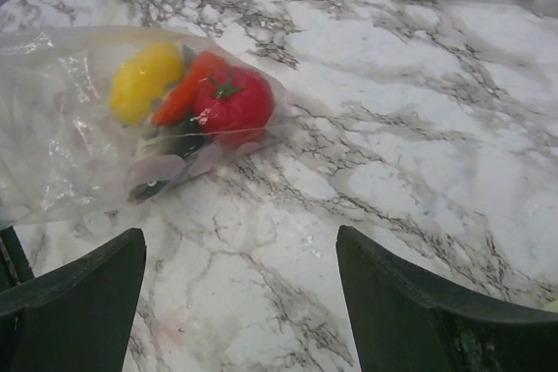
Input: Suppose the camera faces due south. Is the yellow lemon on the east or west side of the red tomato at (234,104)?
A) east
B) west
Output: A
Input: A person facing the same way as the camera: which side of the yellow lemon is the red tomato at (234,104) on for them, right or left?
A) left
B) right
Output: B
